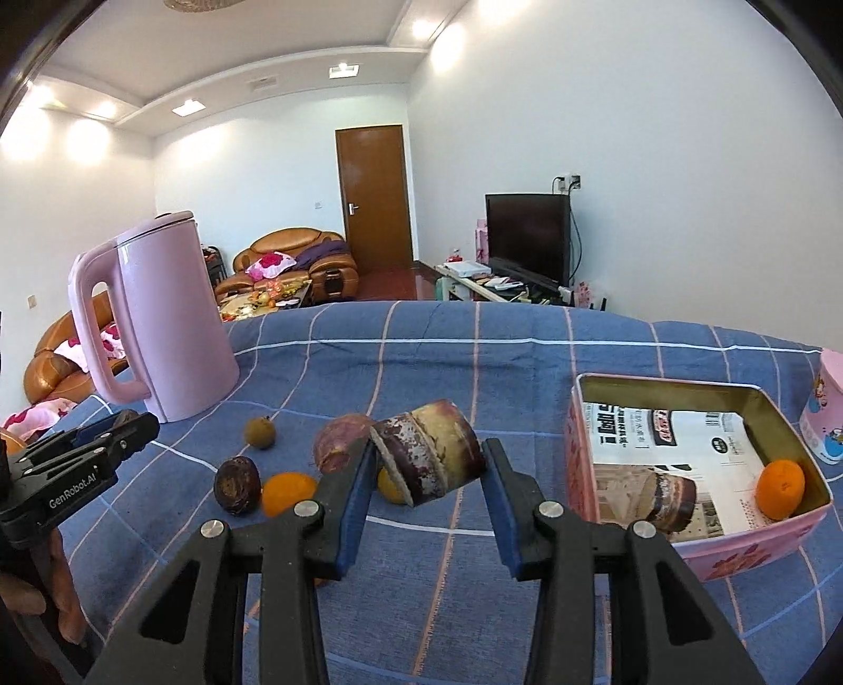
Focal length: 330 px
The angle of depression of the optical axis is 25 deg.
